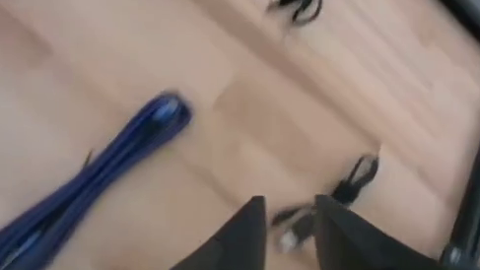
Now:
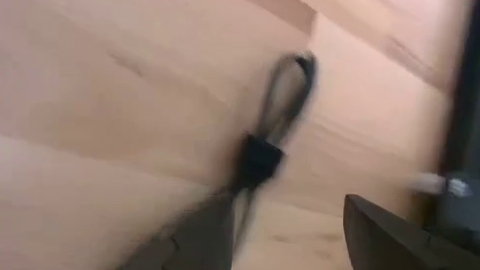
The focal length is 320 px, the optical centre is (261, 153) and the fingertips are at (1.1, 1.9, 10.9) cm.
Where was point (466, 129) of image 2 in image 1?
[465, 231]
